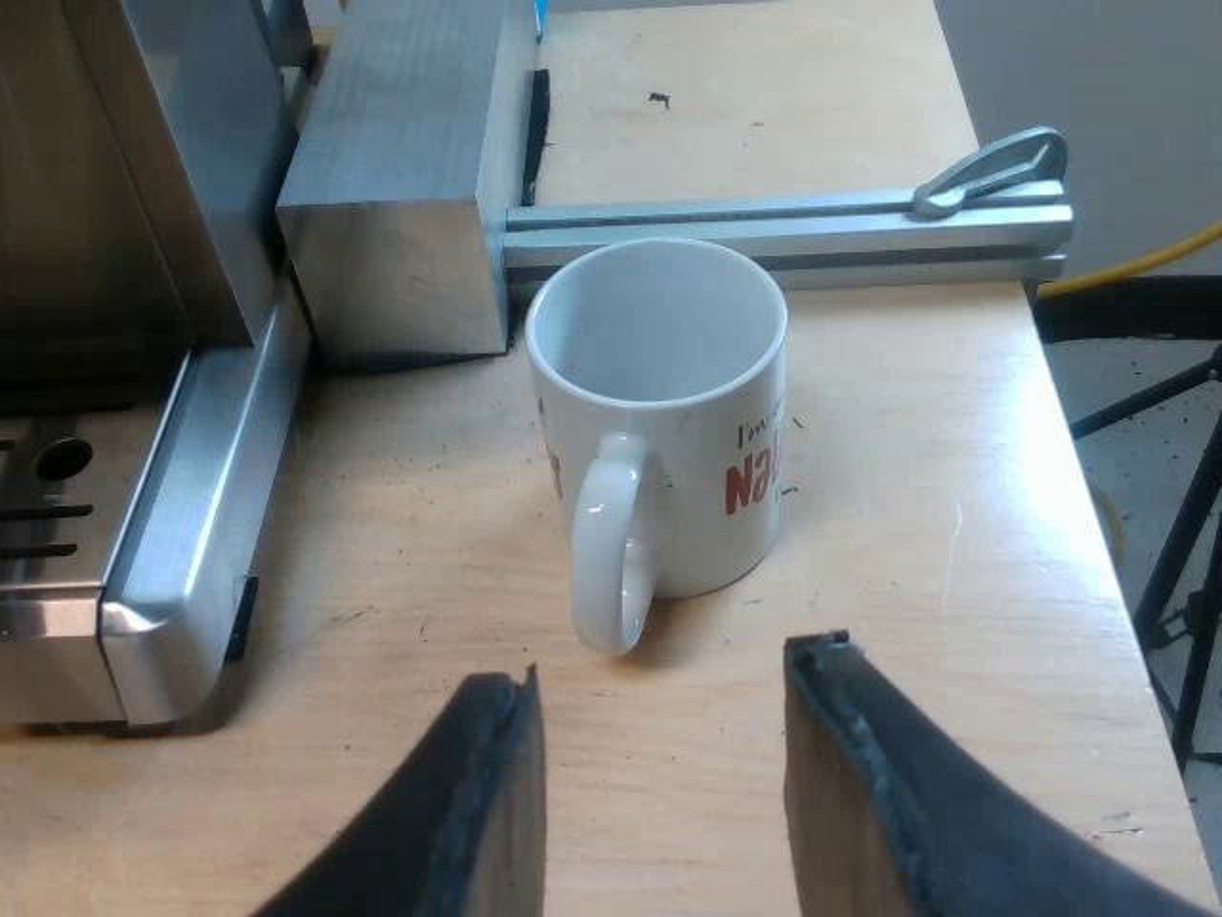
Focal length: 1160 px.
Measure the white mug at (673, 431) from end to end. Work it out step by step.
Real span ≈ 12.0 cm
Endpoints: (641, 241), (702, 593)
Apparent span = √((702 − 641)² + (593 − 241)²) = 357 px
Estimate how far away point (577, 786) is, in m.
0.358
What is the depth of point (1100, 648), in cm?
37.9
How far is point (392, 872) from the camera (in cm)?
7.6
